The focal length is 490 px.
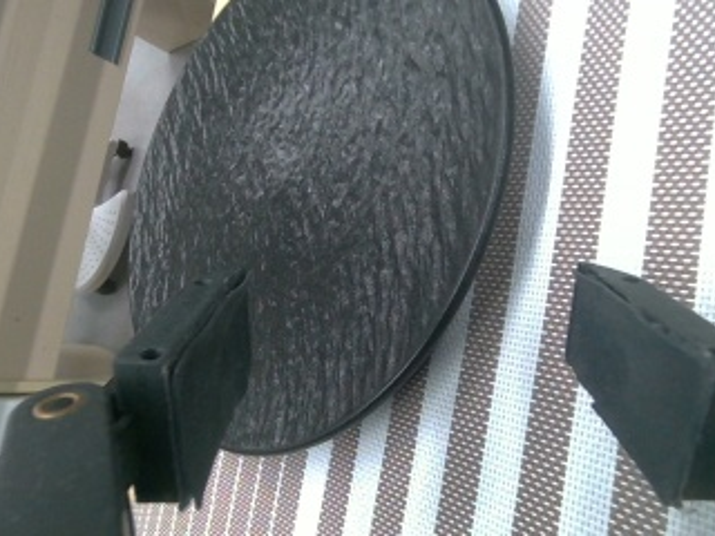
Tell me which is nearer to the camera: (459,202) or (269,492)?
(459,202)

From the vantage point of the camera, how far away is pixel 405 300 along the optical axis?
0.14m

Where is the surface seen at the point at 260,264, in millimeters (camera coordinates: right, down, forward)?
(-41, -1, 204)

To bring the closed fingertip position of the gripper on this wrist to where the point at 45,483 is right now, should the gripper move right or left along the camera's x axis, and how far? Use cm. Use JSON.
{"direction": "left", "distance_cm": 4.4}

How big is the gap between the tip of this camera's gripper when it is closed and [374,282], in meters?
0.05

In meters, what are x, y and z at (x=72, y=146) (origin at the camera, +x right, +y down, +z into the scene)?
(-0.670, -0.287, 1.137)

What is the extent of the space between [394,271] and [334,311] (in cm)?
2.8

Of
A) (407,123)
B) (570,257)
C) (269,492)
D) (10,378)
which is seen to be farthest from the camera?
(10,378)

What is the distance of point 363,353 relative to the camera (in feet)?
0.49

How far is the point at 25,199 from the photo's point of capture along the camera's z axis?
107.2cm

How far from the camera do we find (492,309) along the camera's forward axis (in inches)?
5.62

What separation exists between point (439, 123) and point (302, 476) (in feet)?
0.44

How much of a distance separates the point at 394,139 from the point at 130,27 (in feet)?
4.29

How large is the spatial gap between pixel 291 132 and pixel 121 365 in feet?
0.51

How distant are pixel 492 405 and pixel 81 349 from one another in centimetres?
166.1

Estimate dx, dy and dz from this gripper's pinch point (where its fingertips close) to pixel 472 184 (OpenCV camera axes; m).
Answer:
(0.021, -0.030, 0.020)

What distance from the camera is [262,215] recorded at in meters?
0.21

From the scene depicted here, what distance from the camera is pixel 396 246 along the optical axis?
0.513ft

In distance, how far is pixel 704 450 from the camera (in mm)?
64

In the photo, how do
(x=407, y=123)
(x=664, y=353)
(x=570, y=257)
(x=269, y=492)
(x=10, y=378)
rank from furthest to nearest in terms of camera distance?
(x=10, y=378) → (x=269, y=492) → (x=407, y=123) → (x=570, y=257) → (x=664, y=353)

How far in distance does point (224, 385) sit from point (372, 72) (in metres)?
0.14

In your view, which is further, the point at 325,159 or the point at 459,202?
the point at 325,159

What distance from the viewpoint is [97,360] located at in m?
1.45

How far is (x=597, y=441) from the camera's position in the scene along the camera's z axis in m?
0.12

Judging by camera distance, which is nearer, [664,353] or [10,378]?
[664,353]

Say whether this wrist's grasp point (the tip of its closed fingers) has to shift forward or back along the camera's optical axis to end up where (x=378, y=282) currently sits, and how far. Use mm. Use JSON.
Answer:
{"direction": "forward", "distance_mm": 44}

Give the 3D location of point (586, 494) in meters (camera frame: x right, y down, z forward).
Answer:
(0.056, 0.055, 0.118)
